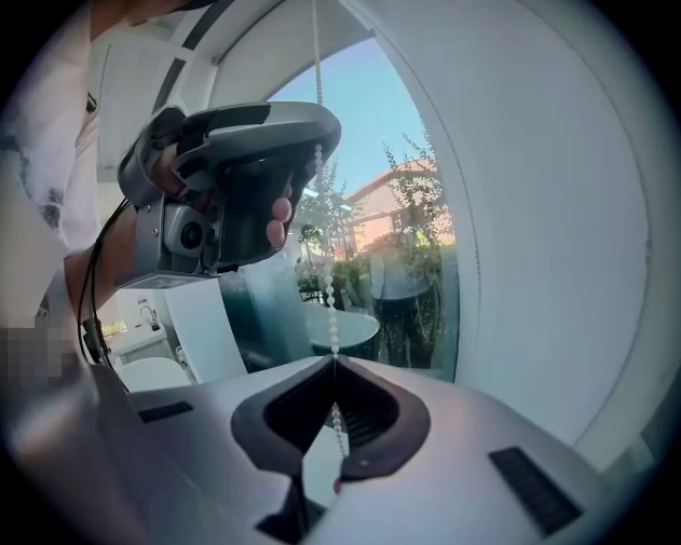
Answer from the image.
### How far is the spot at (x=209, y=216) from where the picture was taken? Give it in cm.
Depth: 10.9 centimetres.

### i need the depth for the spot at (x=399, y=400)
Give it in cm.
The camera is 4.5 centimetres from the spot at (x=399, y=400).

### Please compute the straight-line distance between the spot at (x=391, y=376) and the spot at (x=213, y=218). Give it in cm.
~16.2 centimetres

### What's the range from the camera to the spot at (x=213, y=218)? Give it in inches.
The depth is 4.3 inches.

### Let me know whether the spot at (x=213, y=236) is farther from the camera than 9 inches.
No.

